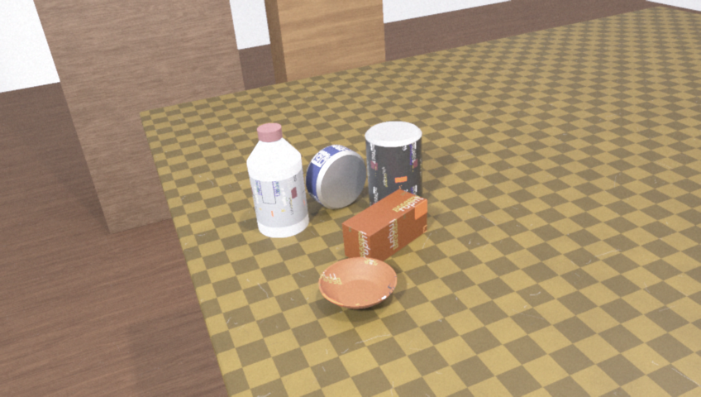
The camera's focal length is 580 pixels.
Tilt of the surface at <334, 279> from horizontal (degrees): 41
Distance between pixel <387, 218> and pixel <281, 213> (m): 0.142
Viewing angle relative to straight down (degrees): 60
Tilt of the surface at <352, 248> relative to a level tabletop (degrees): 90
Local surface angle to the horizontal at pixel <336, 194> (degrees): 90
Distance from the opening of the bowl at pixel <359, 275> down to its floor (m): 0.017
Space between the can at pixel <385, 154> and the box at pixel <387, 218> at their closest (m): 0.006
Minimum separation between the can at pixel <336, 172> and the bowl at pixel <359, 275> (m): 0.134
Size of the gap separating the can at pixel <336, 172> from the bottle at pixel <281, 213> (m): 0.009
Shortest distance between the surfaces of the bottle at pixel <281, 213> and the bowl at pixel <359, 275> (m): 0.115
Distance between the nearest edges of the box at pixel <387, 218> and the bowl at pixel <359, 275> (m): 0.008
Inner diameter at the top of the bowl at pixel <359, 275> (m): 0.081
